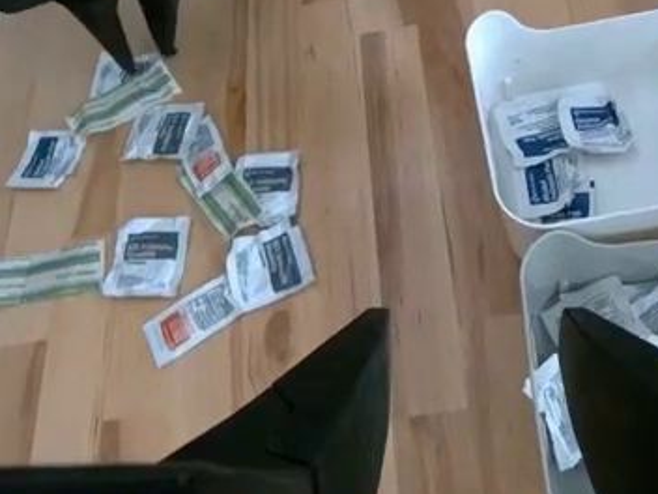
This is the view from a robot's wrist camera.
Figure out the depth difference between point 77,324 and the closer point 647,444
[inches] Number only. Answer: 13.9
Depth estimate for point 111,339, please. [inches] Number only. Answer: 16.1
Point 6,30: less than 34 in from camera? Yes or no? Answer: Yes.
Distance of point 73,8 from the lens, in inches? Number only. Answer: 16.1
